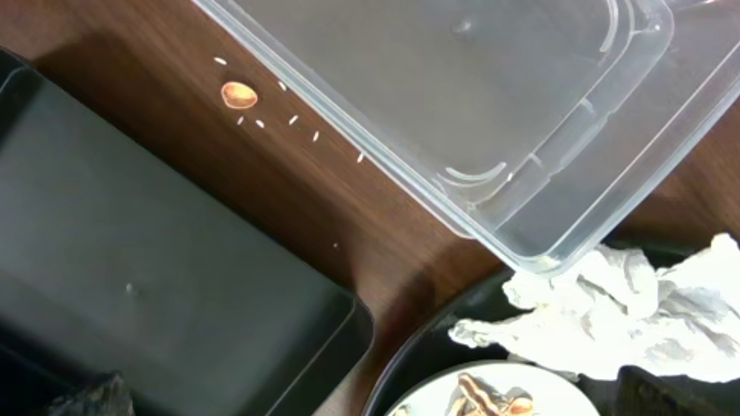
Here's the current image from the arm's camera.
**For the next grasp on the shallow black rectangular tray seen at (78, 270), shift left or shift right?**
left

**Where does the white tissue seen at (623, 313) sit laterally compared with the fingertips?**
16.0 cm to the right

